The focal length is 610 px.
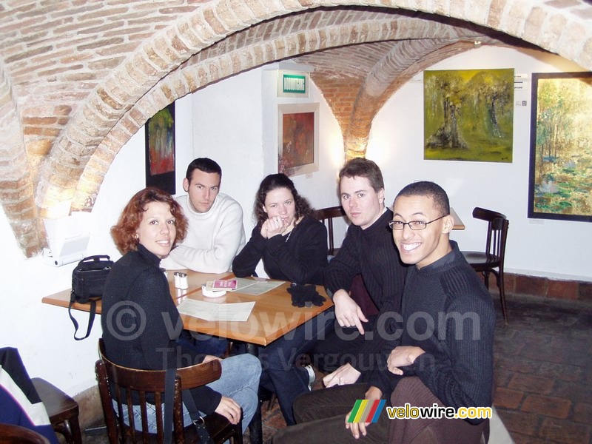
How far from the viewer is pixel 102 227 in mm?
4539

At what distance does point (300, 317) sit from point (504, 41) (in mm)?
4090

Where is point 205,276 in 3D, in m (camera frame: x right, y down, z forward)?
(-0.66, 0.39, 4.41)

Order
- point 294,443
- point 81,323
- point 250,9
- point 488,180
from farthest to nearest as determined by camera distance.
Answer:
point 488,180
point 81,323
point 250,9
point 294,443

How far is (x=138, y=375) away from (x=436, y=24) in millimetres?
3931

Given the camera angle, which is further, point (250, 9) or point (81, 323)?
point (81, 323)

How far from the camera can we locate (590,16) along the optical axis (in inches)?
108

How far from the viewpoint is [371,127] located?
26.1 ft

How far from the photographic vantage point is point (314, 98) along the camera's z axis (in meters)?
7.21

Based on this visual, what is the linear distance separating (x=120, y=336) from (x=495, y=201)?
18.1 feet

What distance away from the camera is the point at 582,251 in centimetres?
685

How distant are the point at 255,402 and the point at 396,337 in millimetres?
914

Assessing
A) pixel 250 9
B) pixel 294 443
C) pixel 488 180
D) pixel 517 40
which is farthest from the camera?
pixel 488 180

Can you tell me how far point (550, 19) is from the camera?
2.85 meters

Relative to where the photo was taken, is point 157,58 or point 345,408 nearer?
point 345,408

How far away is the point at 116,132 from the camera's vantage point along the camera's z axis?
4301 millimetres

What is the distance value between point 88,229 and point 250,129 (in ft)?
7.01

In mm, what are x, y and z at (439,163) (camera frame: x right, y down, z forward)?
(1783, -723, 7578)

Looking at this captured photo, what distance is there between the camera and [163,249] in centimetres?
321

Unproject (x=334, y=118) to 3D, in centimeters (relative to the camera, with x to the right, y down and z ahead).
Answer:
(49, -132, 770)

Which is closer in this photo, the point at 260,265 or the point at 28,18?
the point at 28,18

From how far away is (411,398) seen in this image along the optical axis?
2.38 metres

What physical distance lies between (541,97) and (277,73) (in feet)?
10.0
